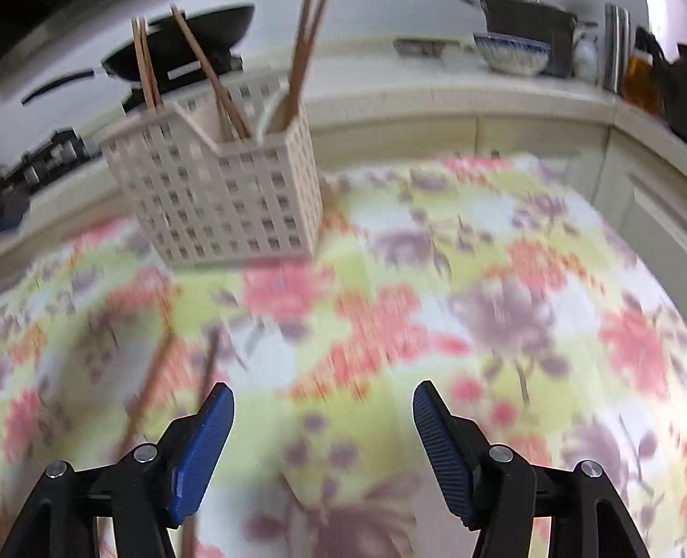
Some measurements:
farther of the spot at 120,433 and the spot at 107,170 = spot at 107,170
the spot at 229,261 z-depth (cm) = 26.7
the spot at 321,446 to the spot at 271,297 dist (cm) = 12.1
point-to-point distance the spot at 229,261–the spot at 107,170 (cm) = 23.0
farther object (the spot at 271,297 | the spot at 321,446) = spot at 271,297
